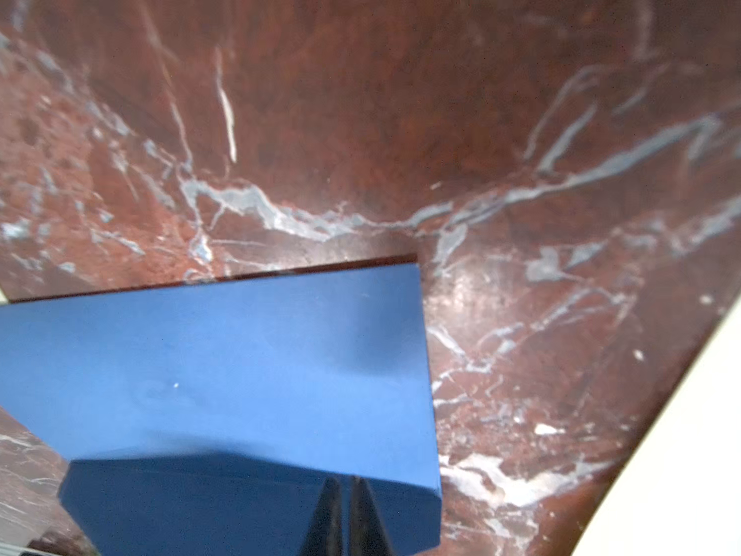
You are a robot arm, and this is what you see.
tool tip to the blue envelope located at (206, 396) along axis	0.043 m
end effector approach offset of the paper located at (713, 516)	0.009 m
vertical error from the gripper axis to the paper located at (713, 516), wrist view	down by 0.023 m
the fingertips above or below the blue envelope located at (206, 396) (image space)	below
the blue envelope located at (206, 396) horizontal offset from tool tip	left by 0.057 m
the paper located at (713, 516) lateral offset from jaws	right by 0.124 m
